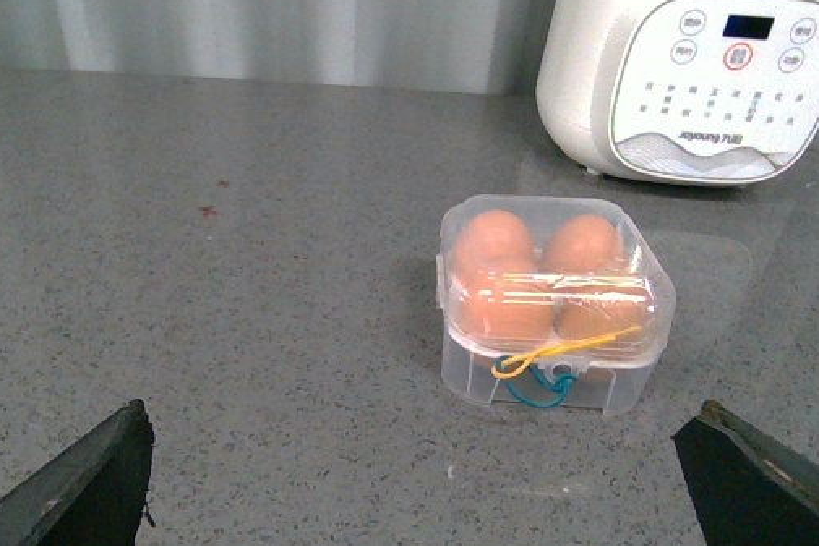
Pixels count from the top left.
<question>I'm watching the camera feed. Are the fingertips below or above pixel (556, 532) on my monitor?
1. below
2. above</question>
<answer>2.</answer>
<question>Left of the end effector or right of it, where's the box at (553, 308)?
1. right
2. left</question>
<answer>1.</answer>
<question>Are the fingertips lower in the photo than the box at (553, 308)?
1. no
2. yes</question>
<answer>2.</answer>
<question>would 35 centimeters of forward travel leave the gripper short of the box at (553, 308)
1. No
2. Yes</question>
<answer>1.</answer>
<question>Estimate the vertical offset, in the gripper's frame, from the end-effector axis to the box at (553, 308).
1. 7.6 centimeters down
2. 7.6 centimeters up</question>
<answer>1.</answer>
